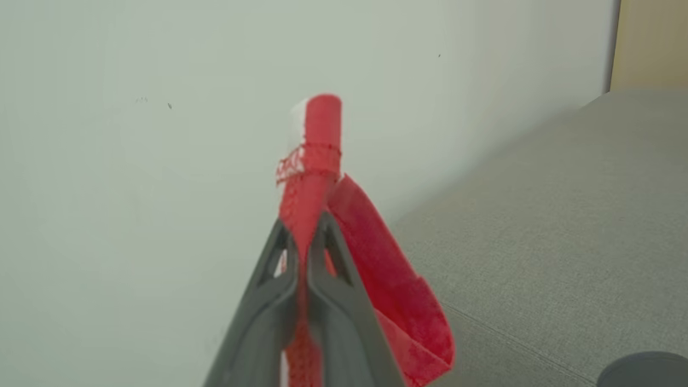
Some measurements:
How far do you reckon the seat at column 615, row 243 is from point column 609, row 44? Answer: 117 centimeters.
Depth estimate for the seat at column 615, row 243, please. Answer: 61 centimeters.
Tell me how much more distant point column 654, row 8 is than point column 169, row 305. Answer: 58 centimeters.
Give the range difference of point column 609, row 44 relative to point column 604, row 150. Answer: 58 centimeters.
